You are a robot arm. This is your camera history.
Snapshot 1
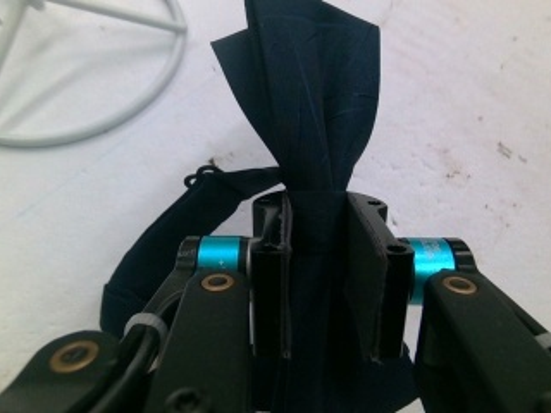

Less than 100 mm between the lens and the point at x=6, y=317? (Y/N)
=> N.
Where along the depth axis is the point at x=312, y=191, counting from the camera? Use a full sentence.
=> From where the picture was taken, the point at x=312, y=191 is about 87 mm away.
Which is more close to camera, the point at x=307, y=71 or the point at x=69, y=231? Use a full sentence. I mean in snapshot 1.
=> Comparing the point at x=307, y=71 with the point at x=69, y=231, the nearer to the camera is the point at x=307, y=71.
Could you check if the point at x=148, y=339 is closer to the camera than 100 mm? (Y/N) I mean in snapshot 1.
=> Y.
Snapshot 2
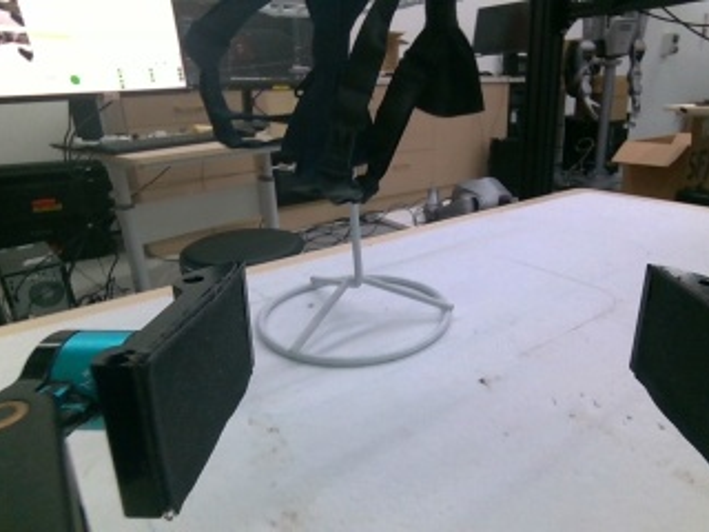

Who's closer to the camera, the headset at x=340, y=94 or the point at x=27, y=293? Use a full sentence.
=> Looking at the headset at x=340, y=94 and the point at x=27, y=293, what sits nearer the lens is the headset at x=340, y=94.
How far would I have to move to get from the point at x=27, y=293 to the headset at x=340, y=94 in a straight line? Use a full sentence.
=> In the real scene, the point at x=27, y=293 and the headset at x=340, y=94 are separated by 1524 mm, point to point.
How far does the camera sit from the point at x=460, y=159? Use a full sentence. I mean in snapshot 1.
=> Relative to the camera, the point at x=460, y=159 sits at a depth of 184 mm.
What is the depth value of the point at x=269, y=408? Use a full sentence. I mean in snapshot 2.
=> The point at x=269, y=408 lies at roughly 255 mm from the camera.
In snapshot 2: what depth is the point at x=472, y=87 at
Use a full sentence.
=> The z-distance from the camera to the point at x=472, y=87 is 252 mm.
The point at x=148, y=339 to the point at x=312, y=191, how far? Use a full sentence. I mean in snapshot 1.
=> As the crow flies, the point at x=148, y=339 to the point at x=312, y=191 is 46 mm.
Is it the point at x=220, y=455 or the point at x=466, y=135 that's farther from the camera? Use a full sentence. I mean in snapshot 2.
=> Seen from the camera, of the point at x=220, y=455 and the point at x=466, y=135 the further one is the point at x=466, y=135.
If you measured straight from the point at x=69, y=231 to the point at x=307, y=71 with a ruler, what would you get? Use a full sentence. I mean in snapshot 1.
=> The vector from the point at x=69, y=231 to the point at x=307, y=71 has a length of 131 mm.
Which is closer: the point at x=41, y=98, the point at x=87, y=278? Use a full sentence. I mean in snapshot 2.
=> Of the point at x=41, y=98 and the point at x=87, y=278, the one in front from the camera's view is the point at x=41, y=98.
